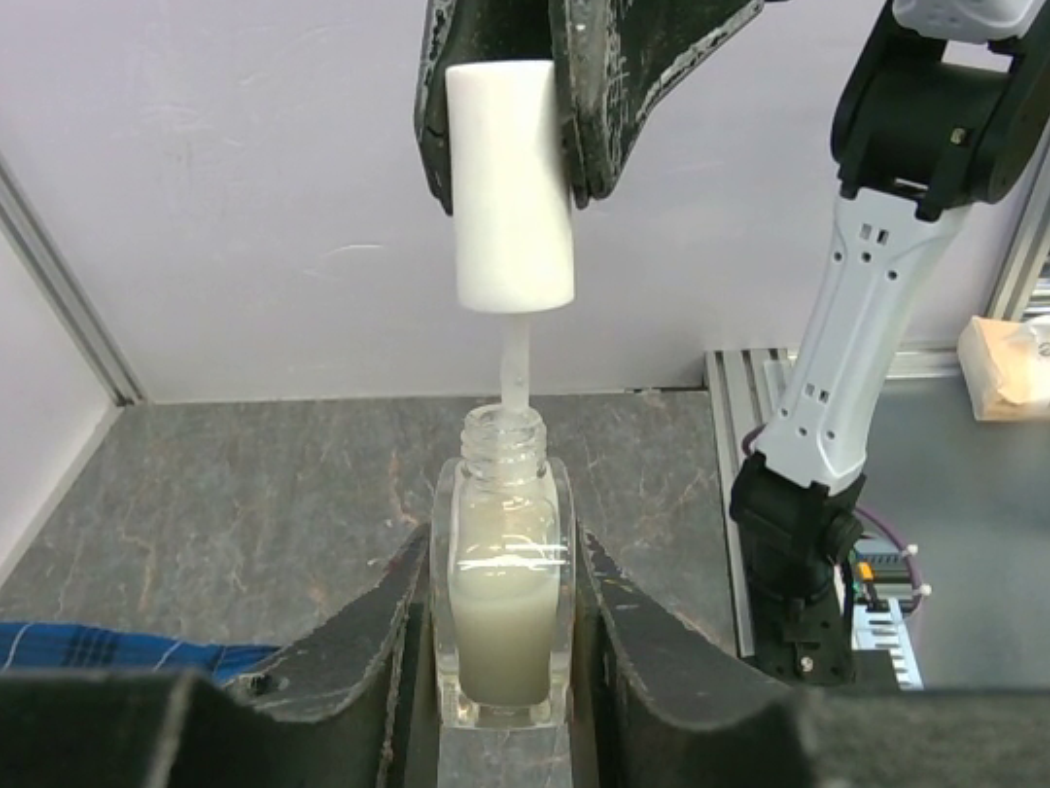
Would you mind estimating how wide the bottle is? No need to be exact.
Close to 20 mm.
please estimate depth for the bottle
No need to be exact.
Roughly 108 mm.
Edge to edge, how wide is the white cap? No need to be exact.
Approximately 15 mm.
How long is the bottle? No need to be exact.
Roughly 46 mm.
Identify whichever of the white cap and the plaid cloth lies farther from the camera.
the plaid cloth
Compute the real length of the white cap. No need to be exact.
close to 30 mm
